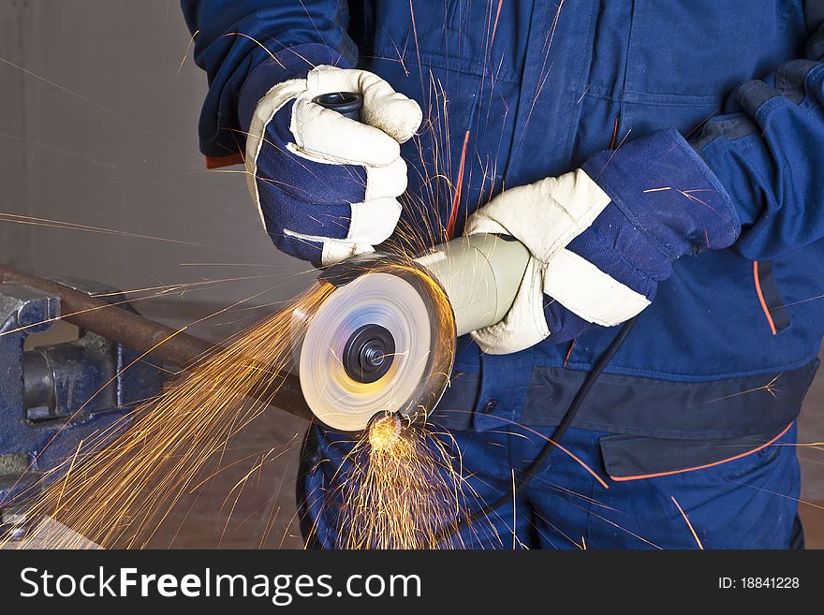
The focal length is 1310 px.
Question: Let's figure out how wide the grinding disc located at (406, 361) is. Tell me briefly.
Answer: Looks like 119 millimeters.

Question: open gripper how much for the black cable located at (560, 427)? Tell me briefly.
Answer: The black cable located at (560, 427): about 8 millimeters.

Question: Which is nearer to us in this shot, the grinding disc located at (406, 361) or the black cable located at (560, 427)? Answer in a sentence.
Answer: It looks like the grinding disc is nearer.

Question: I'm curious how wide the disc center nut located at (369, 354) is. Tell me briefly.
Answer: Something like 44 millimeters.

